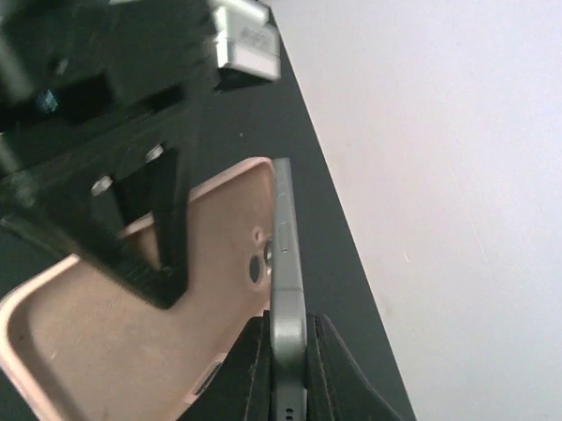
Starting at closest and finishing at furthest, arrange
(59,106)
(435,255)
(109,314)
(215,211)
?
(59,106)
(109,314)
(215,211)
(435,255)

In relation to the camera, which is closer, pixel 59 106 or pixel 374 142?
pixel 59 106

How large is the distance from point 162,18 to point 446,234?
1.737 ft

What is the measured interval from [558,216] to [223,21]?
0.481m

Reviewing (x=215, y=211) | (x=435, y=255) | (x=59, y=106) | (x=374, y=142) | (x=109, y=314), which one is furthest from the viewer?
(x=374, y=142)

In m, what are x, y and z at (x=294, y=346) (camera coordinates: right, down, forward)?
(0.003, 0.028, 0.077)

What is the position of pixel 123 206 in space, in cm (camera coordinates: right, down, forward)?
(-6.4, -0.2, 14.7)

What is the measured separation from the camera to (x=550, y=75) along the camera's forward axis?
1.428 ft

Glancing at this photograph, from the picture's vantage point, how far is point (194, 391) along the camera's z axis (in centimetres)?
14.6

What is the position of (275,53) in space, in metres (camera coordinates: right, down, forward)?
(-0.002, -0.070, 0.161)

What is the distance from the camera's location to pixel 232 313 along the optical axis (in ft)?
0.568

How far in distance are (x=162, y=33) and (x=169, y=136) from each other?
37 millimetres

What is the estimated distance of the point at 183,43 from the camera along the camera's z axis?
3.71 inches

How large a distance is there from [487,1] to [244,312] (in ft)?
1.691

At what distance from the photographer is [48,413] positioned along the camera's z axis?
4.21 inches

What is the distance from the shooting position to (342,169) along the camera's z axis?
0.635m

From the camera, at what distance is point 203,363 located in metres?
0.154

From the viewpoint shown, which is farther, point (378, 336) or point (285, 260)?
point (378, 336)

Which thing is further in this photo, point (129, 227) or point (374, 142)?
point (374, 142)

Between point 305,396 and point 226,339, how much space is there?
0.097m

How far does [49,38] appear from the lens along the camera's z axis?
0.067 metres

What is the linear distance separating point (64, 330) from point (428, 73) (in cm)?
55.1

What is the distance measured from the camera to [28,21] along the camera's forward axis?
64 millimetres
